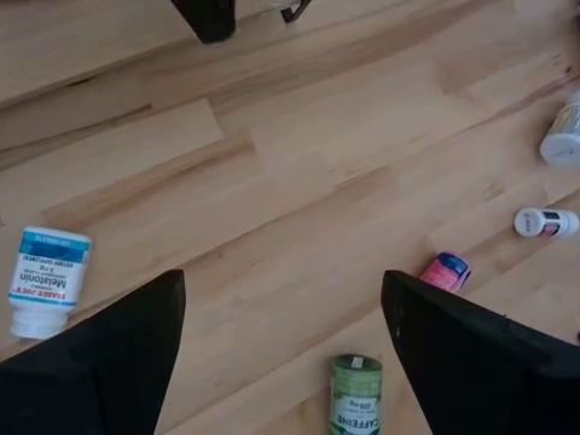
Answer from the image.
[request] Along the direction of approach, how far does the blue label lie ahead of the tips? Use meters.
[reply] 0.168 m
[request] Find the left/right offset of the blue label relative to the tips of the gripper. Use meters.
[reply] left 0.167 m
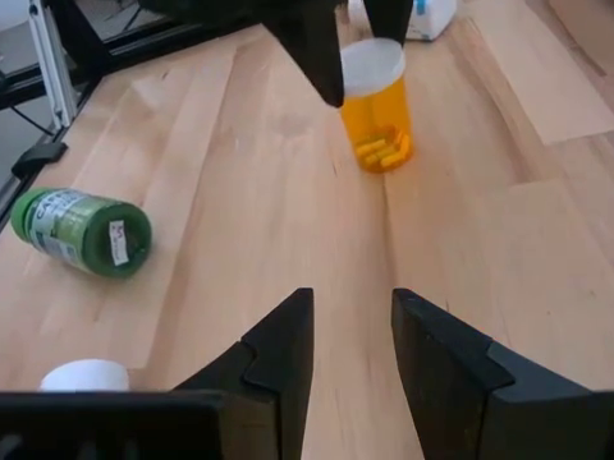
[request] Along the direction of approach, how far does the upright amber bottle at pixel (374, 107) lie ahead of the tips? Use meters.
[reply] 0.140 m
[request] Find the left/right offset of the upright amber bottle at pixel (374, 107) relative to the tips of the gripper. Use meters.
[reply] right 0.020 m
